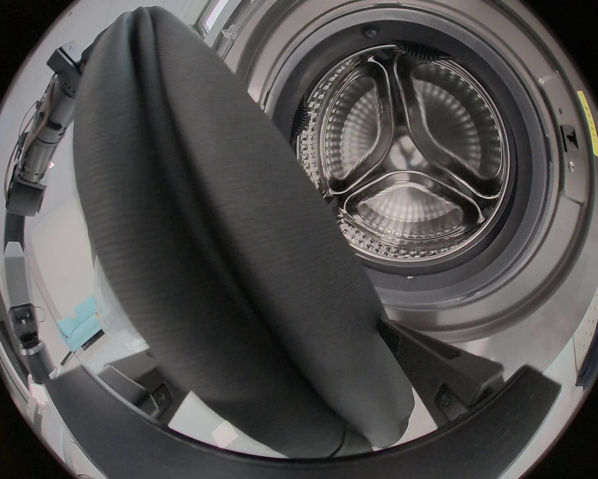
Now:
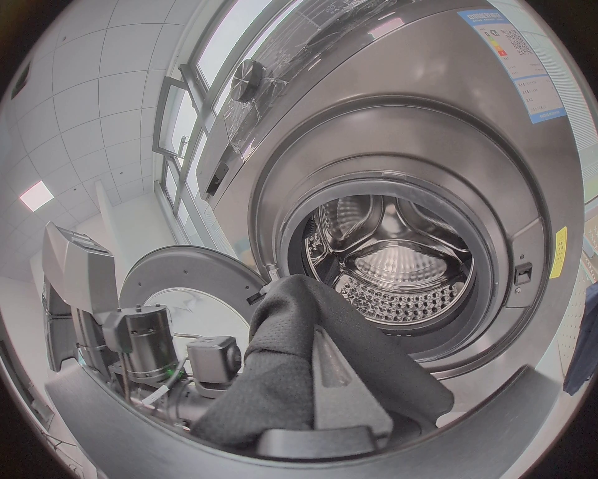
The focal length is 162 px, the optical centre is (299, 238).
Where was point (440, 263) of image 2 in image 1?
[455, 212]
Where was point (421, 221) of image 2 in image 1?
[435, 150]
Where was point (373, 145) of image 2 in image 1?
out of view
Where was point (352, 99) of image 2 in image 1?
out of view
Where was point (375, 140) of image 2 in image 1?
out of view
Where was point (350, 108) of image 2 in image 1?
out of view
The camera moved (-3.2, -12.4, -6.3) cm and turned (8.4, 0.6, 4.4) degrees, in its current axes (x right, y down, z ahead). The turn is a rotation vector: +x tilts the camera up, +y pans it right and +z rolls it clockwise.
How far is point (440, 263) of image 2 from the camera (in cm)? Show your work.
In image 1: (455, 212)
Lens distortion: too large to triangulate
Estimated depth: about 37.1 cm
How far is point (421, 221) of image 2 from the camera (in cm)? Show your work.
In image 1: (435, 150)
Lens distortion: too large to triangulate
Estimated depth: about 35.1 cm
